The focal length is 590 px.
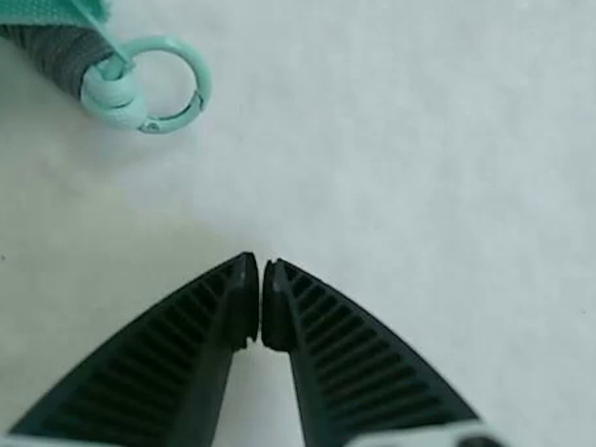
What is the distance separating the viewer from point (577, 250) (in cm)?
14.3

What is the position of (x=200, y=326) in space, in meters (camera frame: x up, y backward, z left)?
(-0.019, -0.110, 0.018)

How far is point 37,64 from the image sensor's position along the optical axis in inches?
5.53

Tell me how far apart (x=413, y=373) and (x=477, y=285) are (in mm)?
53

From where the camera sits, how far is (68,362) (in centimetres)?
14.1

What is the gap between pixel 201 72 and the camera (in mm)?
138

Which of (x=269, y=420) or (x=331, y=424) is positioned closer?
(x=331, y=424)

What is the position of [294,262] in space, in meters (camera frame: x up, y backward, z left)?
(-0.009, -0.143, 0.001)

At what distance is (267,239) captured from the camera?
14.2cm

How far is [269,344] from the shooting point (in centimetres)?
12.7

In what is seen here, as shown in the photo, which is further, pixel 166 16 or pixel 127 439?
pixel 166 16

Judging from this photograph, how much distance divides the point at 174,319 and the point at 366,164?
0.06 meters

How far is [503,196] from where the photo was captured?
0.471 ft

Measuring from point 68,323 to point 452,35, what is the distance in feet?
0.38

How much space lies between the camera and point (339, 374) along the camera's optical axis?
9.7cm

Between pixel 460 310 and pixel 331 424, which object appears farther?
pixel 460 310

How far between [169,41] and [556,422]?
126 millimetres

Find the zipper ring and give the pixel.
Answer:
(166, 82)
